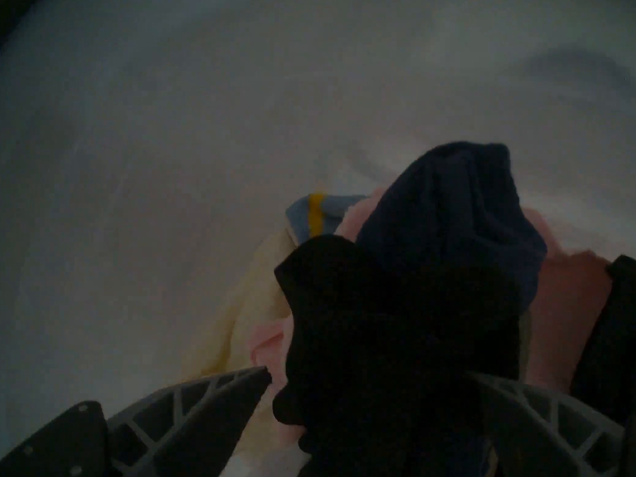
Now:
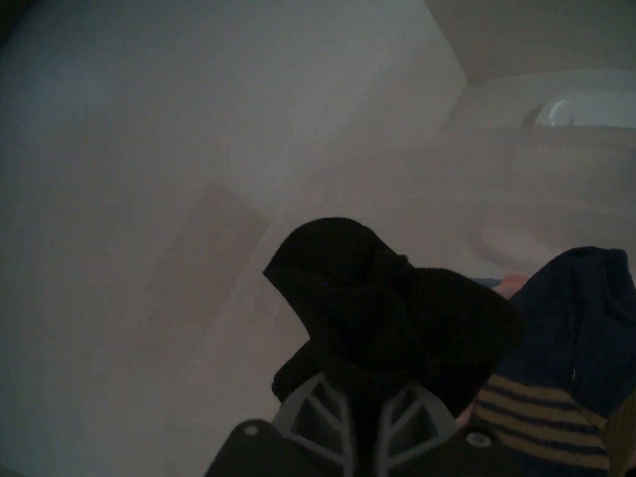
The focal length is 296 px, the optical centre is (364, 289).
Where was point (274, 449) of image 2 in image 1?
on the gripper
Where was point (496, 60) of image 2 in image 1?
out of view
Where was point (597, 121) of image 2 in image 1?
[497, 27]
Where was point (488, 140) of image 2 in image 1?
[377, 44]
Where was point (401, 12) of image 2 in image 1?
out of view
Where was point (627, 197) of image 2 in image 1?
[522, 108]
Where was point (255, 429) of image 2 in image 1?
on the gripper
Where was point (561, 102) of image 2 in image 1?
[459, 7]
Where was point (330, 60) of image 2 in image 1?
out of view
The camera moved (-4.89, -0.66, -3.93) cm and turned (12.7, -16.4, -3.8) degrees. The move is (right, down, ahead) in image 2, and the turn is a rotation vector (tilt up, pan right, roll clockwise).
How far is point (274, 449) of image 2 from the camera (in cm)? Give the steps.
In image 1: it moves with the camera, so can't triangulate
Depth ≈ 7.1 cm
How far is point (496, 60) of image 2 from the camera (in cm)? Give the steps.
In image 1: out of view, so can't triangulate
Depth ≈ 48.1 cm
